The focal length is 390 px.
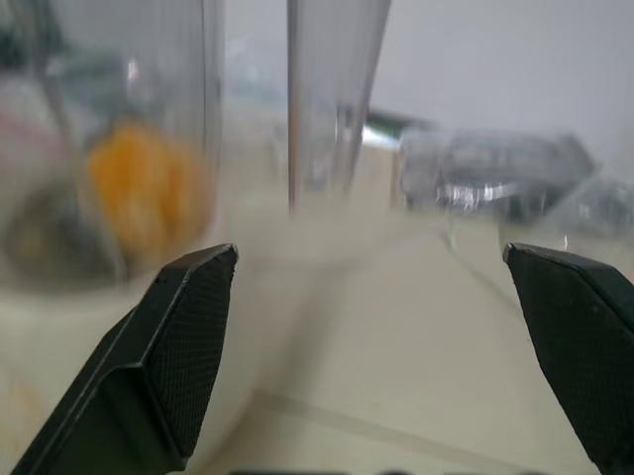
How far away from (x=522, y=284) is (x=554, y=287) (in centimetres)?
1.5

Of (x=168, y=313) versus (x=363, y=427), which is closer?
(x=168, y=313)

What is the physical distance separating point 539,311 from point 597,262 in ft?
0.055

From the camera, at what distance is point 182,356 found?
0.068m

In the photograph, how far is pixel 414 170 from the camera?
18.31 inches

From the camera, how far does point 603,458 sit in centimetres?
6.6

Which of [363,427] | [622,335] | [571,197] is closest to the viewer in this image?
[622,335]

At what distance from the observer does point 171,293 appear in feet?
0.224

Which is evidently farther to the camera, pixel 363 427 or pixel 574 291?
pixel 363 427

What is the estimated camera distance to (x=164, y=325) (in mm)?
62

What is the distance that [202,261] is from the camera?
0.080m

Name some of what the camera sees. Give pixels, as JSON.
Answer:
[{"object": "jar", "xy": [99, 147]}]

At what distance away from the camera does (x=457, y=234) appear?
0.424 m

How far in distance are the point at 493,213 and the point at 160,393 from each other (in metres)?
0.425

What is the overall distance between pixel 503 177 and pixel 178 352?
46.2cm

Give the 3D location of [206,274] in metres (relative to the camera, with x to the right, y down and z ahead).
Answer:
(-0.022, 0.008, 0.081)

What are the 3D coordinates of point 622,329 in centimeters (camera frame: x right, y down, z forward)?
(5.0, 1.5, 6.2)

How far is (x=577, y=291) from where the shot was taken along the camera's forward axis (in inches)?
2.86
